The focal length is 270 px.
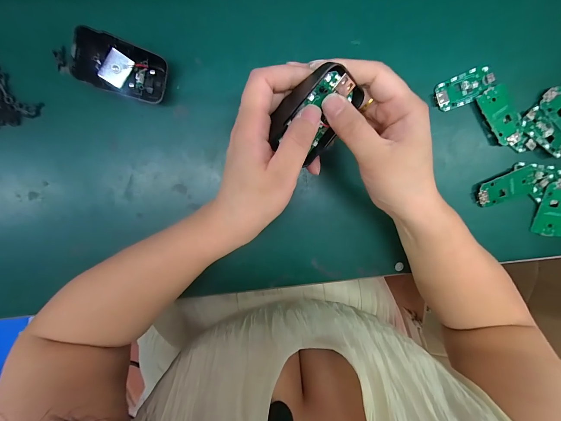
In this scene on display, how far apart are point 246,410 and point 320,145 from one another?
18.2cm

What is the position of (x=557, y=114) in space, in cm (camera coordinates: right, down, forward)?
(29.7, -10.2, 28.4)

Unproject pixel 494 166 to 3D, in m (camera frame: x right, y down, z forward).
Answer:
(0.238, -0.049, 0.294)

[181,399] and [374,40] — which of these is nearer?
[181,399]

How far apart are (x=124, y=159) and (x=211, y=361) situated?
0.21 metres

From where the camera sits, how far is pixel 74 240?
0.27 m

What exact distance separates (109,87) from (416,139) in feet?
0.84

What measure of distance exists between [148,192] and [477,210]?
1.174 feet

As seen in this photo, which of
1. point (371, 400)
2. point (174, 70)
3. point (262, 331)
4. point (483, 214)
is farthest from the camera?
point (483, 214)

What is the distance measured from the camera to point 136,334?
228 millimetres

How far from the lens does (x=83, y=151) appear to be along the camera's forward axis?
26.4 centimetres

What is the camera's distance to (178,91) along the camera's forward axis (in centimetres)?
26.0

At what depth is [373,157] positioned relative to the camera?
18.2 cm

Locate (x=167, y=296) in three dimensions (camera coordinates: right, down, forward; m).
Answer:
(-0.091, 0.069, 0.215)

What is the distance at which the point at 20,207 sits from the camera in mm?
262

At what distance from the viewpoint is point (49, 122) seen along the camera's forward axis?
256 millimetres

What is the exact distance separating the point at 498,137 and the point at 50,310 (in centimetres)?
45.5

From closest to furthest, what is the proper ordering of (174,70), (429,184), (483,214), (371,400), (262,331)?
(371,400), (429,184), (262,331), (174,70), (483,214)

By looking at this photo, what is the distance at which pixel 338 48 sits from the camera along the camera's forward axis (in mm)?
278

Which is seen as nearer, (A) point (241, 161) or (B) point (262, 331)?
(A) point (241, 161)

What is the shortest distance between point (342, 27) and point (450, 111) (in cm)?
14.3

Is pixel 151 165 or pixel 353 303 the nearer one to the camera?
pixel 151 165

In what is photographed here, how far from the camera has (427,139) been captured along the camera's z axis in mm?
183
